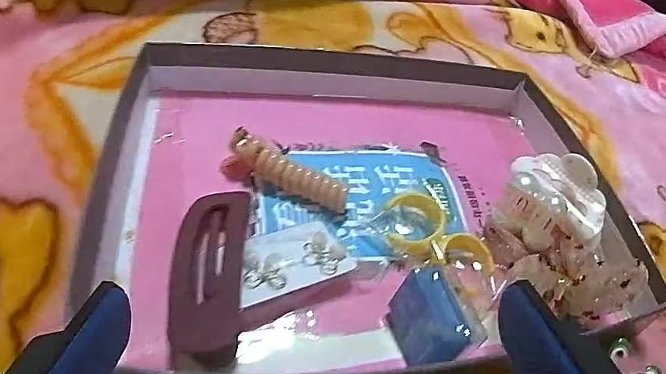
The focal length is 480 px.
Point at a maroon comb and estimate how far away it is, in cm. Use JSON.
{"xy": [206, 263], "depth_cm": 21.0}
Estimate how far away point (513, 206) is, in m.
0.26
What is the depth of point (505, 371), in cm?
20.5
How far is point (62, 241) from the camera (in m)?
0.23
